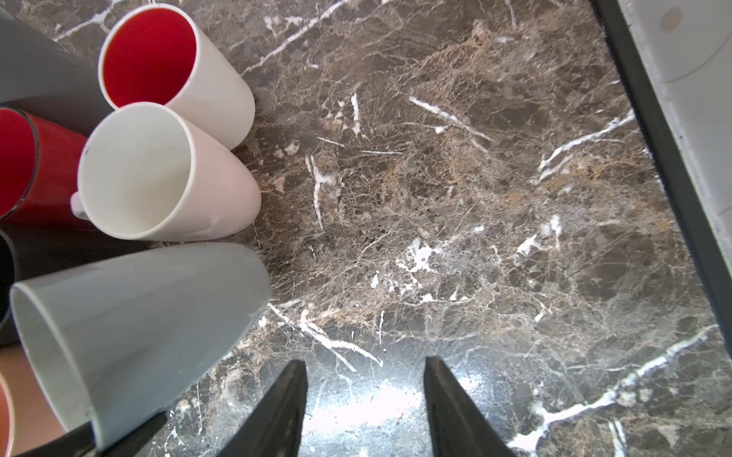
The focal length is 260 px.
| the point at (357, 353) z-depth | 22.9 centimetres |
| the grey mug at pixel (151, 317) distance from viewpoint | 12.0 centimetres |
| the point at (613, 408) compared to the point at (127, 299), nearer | the point at (127, 299) |
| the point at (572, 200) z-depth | 21.9 centimetres |
